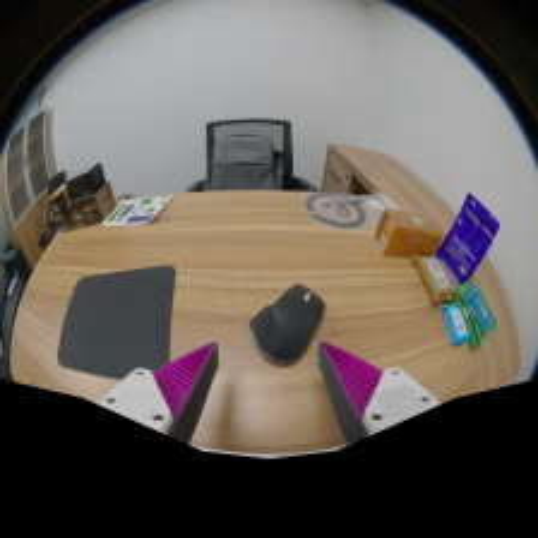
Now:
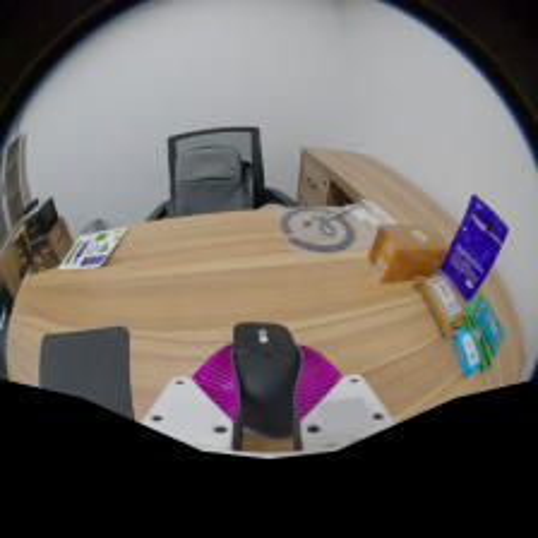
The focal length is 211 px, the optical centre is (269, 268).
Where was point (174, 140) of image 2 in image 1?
[212, 126]
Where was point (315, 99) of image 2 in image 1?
[344, 99]
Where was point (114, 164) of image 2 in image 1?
[147, 143]
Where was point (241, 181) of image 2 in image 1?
[272, 168]
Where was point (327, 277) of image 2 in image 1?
[339, 244]
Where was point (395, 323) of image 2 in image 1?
[391, 285]
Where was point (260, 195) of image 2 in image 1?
[288, 182]
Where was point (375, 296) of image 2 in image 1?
[377, 263]
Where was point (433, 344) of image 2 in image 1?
[423, 309]
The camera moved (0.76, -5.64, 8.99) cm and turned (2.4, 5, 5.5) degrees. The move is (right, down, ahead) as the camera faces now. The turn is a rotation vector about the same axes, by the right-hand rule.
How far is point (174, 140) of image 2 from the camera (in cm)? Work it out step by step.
In image 1: (212, 126)
Lens distortion: too large to triangulate
Estimated depth ≈ 73.9 cm
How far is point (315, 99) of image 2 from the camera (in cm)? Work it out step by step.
In image 1: (344, 99)
Lens distortion: too large to triangulate
Estimated depth ≈ 110.3 cm
